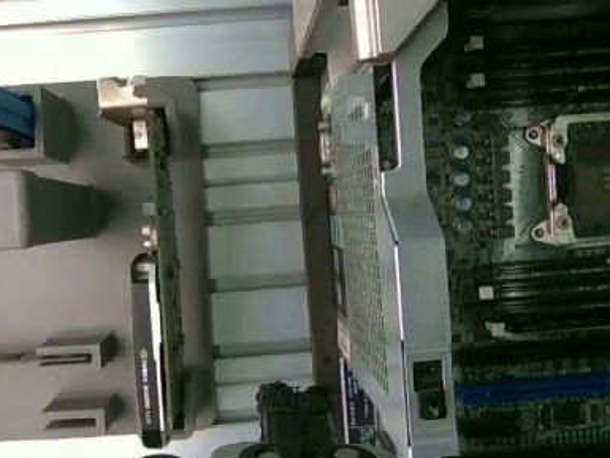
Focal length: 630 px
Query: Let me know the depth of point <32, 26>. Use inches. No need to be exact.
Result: 14 in
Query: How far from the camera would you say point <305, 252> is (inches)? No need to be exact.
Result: 14 in
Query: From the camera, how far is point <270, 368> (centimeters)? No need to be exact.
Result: 37 cm
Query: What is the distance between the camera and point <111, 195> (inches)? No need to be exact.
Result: 14 in
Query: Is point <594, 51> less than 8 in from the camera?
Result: No
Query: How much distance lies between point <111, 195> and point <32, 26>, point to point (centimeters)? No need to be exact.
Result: 11 cm
